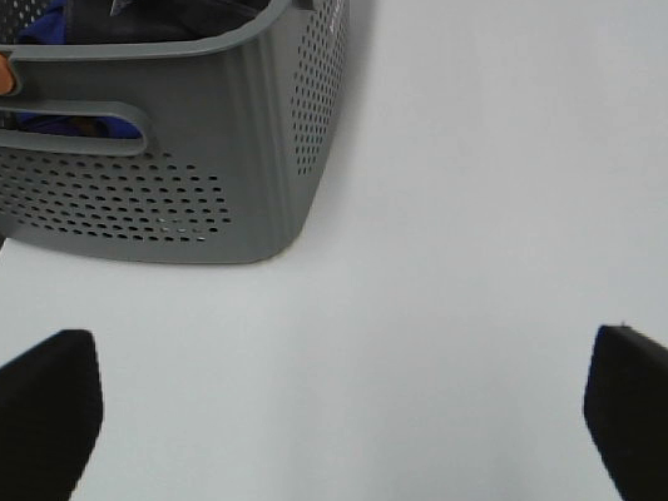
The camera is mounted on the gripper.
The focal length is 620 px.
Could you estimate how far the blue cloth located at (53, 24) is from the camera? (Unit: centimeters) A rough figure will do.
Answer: 49cm.
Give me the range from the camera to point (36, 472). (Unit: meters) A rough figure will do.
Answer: 0.10m or so.
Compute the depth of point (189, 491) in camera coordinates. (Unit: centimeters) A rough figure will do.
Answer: 35cm, roughly.
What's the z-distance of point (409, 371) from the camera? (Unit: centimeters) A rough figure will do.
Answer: I'd say 38cm.
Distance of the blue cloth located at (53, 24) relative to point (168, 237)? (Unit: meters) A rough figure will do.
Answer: About 0.23m, straight-line.
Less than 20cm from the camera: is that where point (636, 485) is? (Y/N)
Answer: Y.
